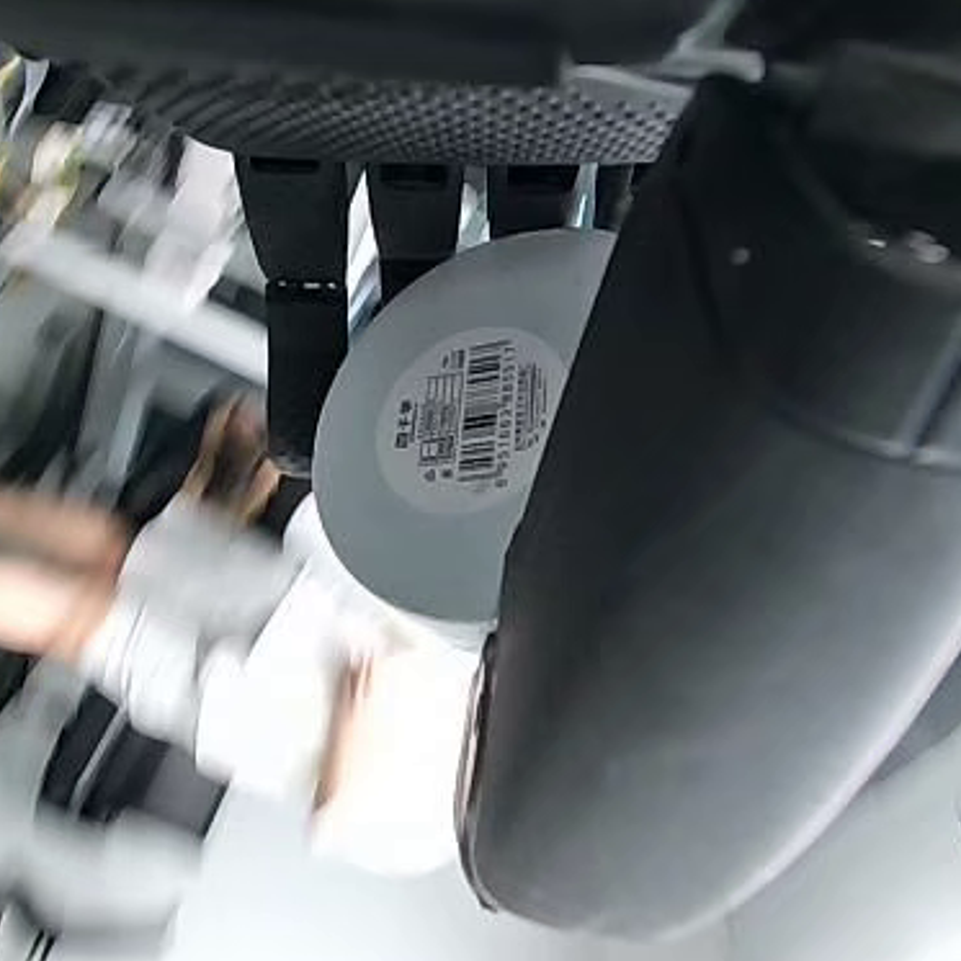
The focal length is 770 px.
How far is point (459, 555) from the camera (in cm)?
10.1
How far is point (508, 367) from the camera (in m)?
0.111
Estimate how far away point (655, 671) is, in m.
0.054
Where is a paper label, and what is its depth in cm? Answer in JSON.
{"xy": [462, 416], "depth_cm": 10.9}
